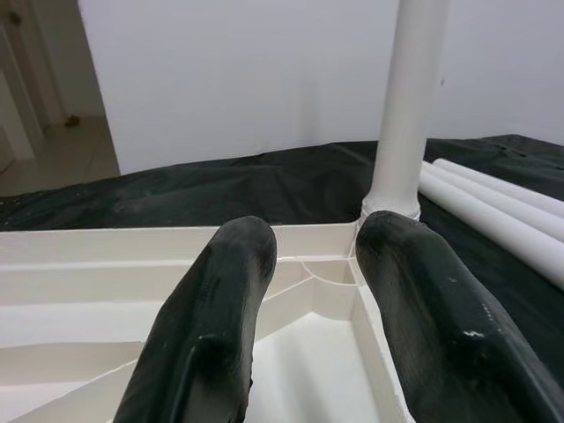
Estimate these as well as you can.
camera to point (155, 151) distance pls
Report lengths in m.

Somewhere near 0.506 m.

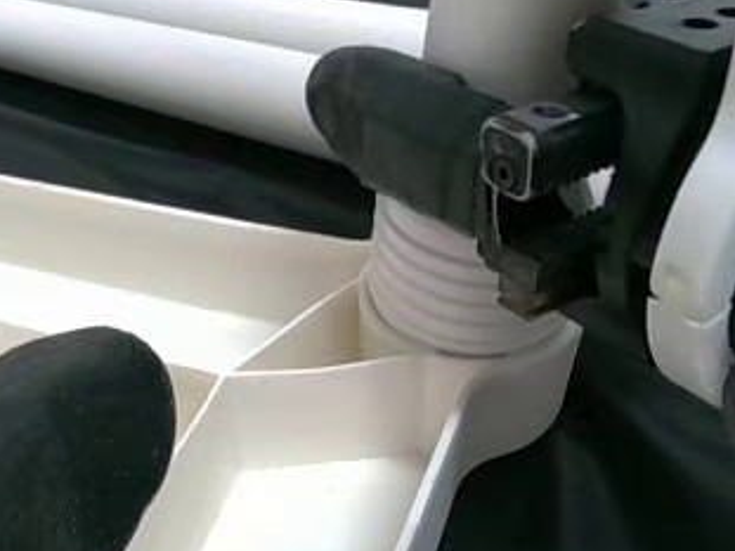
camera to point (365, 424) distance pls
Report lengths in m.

Somewhere near 0.204 m.

